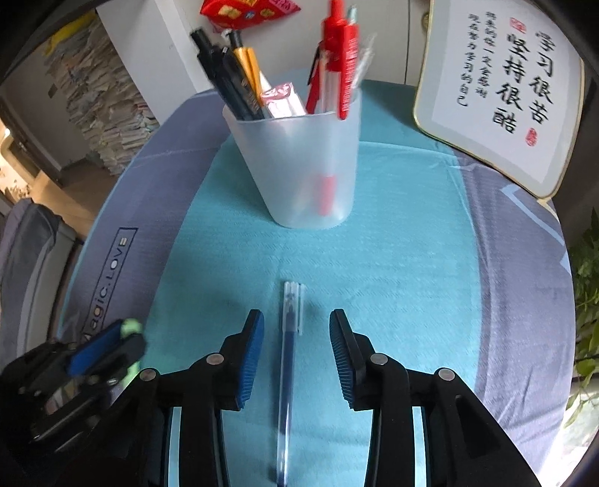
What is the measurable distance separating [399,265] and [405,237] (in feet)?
0.075

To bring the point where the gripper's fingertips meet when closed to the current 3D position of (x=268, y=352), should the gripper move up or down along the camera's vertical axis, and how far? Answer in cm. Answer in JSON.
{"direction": "down", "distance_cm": 2.4}

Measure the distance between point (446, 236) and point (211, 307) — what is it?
183 millimetres

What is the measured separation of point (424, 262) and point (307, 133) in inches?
4.57

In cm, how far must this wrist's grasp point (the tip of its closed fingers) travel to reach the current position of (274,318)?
2.3

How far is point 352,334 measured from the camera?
0.313 ft

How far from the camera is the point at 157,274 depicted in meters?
0.174

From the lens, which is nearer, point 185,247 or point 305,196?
point 305,196

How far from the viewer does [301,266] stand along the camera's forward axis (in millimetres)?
158

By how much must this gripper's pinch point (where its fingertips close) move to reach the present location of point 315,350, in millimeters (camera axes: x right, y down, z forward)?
(9, 22, 4)

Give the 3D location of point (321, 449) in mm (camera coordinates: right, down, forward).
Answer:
(14, 118, 104)

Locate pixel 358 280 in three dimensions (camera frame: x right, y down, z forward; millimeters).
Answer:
(40, 16, 148)

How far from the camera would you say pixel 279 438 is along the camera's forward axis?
0.110 meters

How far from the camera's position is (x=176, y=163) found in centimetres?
23.5

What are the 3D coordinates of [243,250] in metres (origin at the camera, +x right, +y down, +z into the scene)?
(-0.040, -0.004, 0.170)

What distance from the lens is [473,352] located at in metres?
0.112

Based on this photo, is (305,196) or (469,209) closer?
(305,196)

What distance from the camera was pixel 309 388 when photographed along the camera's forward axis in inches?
4.85

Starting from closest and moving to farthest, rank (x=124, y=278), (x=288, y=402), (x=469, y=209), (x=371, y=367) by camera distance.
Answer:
1. (x=371, y=367)
2. (x=288, y=402)
3. (x=469, y=209)
4. (x=124, y=278)

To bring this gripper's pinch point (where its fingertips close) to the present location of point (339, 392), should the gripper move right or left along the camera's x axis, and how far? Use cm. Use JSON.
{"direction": "right", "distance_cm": 2.4}

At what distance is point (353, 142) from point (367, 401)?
0.118 meters

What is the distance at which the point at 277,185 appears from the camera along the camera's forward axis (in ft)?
0.424

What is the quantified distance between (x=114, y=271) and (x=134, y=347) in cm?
12.2

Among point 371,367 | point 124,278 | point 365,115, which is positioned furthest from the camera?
point 365,115

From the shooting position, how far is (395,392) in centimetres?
6.0

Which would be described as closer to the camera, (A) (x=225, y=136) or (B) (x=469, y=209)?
(B) (x=469, y=209)

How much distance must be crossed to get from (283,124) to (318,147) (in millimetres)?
21
